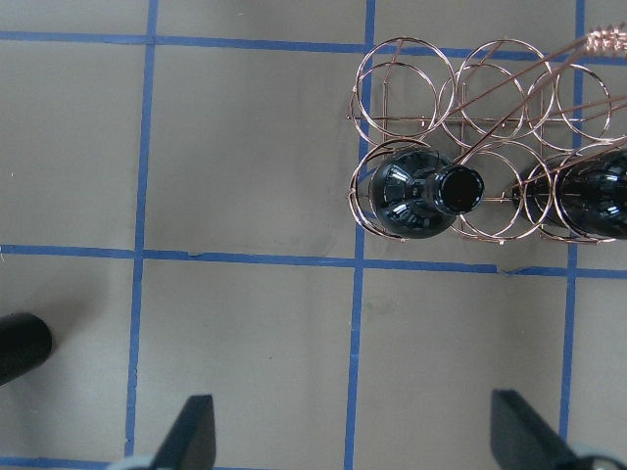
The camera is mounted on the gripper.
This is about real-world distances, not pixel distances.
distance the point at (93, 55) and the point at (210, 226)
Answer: About 0.230 meters, straight-line.
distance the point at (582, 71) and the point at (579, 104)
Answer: About 0.037 meters, straight-line.
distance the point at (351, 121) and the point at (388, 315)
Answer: About 0.219 meters, straight-line.
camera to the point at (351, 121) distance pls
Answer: Depth: 0.502 meters.
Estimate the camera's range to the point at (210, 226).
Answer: The point at (210, 226) sits about 0.501 meters away.
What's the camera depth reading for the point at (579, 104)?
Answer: It's about 0.504 meters away.
